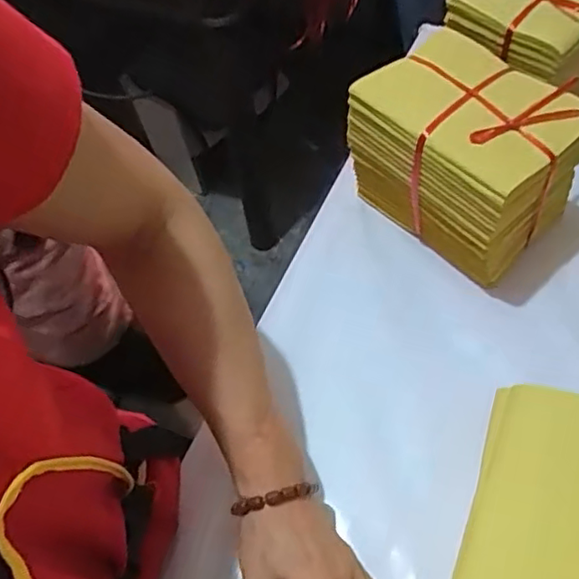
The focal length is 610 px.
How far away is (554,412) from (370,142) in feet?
0.87

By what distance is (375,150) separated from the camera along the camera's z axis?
52.5cm

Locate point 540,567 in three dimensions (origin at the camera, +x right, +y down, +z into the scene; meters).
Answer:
(0.155, 0.171, 0.344)

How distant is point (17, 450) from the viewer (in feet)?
0.74

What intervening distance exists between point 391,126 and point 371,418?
10.46 inches

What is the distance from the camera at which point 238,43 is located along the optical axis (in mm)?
1735

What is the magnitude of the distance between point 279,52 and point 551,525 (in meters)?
1.56

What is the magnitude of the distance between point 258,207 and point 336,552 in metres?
1.44

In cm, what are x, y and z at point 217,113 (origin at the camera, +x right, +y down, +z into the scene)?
(-18.7, -49.2, 186.2)

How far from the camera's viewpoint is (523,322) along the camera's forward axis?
1.665 ft

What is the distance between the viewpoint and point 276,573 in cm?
34.5

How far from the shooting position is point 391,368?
1.865 ft

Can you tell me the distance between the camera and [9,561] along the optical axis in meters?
0.22

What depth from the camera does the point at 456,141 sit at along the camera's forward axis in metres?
0.46

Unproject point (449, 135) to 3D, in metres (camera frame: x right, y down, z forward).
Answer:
(0.124, -0.113, 0.462)

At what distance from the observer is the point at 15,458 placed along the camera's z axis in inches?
8.80

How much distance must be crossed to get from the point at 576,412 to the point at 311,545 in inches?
8.09
